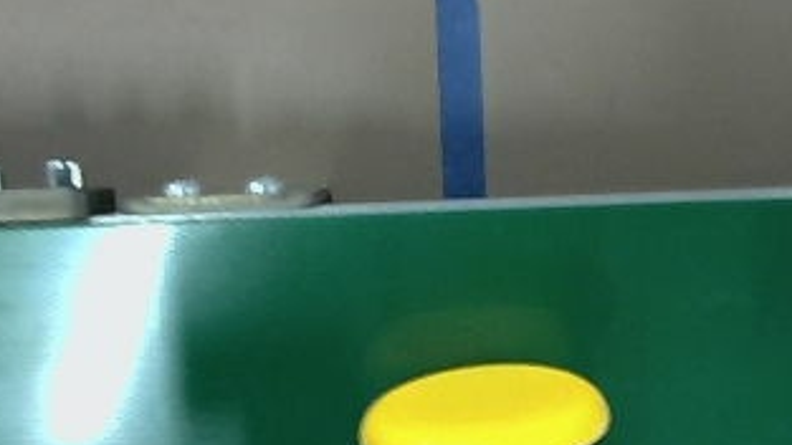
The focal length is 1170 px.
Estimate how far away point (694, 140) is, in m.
0.270
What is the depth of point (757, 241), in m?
0.205
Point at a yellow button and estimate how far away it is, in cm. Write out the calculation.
Pixel: (494, 428)
Edges: (360, 435), (607, 422)
Size in pixels = sqrt((607 - 360)^2 + (435 - 422)^2) = 247 px
Real size: about 4.2 cm
Depth = focal length * real size / size in pixels = 1170 * 4.2 / 247 = 19.9 cm
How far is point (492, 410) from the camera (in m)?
0.195
